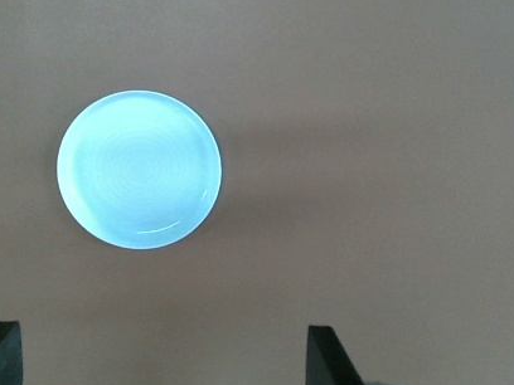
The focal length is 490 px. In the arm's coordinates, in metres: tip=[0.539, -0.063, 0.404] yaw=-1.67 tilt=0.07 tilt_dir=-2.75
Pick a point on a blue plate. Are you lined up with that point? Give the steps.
Blue plate: pixel (137, 156)
Where the gripper would land: (175, 147)
Gap right in the picture ~ -0.043 m
Gap up in the picture ~ -0.009 m
Picture right, in the arm's axes = (cos(yaw), sin(yaw)) = (cos(-1.67), sin(-1.67)) = (-0.099, -0.995)
Picture up, in the arm's axes = (-sin(yaw), cos(yaw)) = (0.995, -0.099)
Move = gap right * picture right + gap up * picture up = -0.043 * (-0.099, -0.995) + (-0.009) * (0.995, -0.099) = (-0.005, 0.044) m
New position = tip + move = (0.539, -0.063) + (-0.005, 0.044) = (0.534, -0.019) m
Distance to move = sqrt((-0.005)**2 + 0.044**2) = 0.044 m
Lined up (within 0.02 m)? 0.044 >= 0.02, so no
